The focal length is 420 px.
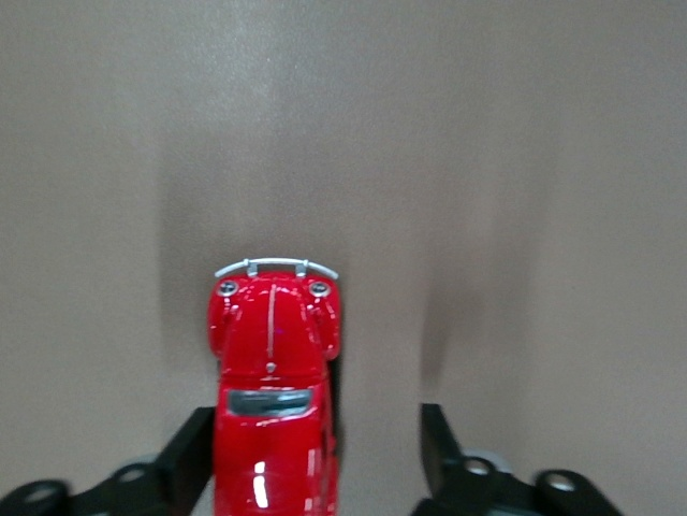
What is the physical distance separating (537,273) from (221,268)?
123 millimetres

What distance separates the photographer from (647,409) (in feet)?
0.574

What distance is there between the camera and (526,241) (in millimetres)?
163

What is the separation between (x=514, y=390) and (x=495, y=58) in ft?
0.428

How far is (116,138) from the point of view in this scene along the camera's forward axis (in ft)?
0.490

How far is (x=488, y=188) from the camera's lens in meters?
0.160

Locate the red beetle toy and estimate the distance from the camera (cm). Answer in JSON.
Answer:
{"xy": [274, 387], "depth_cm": 13.3}

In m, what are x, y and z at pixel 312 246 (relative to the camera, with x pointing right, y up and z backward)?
(-0.013, 0.006, -0.158)

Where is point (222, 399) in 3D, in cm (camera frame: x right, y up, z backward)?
(-3.9, -4.3, -13.2)

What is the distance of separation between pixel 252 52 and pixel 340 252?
0.259 ft

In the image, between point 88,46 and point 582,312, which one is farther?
point 582,312

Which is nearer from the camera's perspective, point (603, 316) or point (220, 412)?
point (220, 412)

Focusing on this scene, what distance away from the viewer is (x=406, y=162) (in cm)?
15.7

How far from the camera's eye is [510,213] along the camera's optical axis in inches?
6.36

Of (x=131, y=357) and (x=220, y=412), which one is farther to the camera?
(x=131, y=357)

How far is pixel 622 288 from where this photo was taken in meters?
0.168

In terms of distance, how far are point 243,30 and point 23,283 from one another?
123 millimetres

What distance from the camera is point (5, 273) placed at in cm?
15.2
